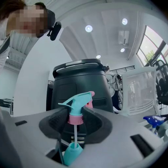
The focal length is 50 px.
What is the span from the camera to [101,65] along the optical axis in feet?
1.28

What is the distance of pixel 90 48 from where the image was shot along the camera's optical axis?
438.3 cm

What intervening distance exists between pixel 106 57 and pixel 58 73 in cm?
619.3

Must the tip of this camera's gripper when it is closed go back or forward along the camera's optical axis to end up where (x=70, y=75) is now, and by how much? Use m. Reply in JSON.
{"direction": "forward", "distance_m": 0.291}

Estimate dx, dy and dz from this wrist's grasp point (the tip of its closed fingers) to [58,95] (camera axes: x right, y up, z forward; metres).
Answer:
(-0.184, -0.046, 0.260)

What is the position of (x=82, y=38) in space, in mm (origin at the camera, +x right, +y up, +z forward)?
(-5, 3917, 3355)

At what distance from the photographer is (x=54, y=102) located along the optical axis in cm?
36.5

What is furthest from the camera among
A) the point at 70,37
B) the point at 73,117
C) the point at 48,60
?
the point at 70,37

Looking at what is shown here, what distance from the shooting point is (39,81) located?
0.946ft

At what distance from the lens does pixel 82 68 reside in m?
0.41

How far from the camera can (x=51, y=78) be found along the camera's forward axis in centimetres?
73.6

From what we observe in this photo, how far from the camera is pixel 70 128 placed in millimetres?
272

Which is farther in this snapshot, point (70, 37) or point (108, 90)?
point (70, 37)

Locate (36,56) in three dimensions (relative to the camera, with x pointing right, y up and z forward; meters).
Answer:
(-0.382, 0.236, 0.266)

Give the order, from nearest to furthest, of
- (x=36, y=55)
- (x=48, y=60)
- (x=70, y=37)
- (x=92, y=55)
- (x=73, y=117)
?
(x=73, y=117) → (x=36, y=55) → (x=48, y=60) → (x=70, y=37) → (x=92, y=55)

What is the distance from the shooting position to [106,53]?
4.67 metres

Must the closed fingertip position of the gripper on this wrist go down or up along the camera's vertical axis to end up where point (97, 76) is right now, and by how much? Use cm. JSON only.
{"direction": "up", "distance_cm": 11.1}

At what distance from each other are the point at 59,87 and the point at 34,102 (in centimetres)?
22.5

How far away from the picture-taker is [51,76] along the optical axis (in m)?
0.72

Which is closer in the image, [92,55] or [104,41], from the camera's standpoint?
[104,41]

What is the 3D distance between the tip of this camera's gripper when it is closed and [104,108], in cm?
29.2

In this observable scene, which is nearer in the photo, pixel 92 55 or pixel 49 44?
pixel 49 44

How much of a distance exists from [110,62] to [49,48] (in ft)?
21.81

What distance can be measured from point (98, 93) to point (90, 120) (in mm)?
276

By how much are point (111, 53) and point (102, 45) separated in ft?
4.50

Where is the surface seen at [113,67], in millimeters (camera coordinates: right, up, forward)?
(3753, 2085, 5794)

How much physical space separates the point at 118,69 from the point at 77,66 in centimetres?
649.2
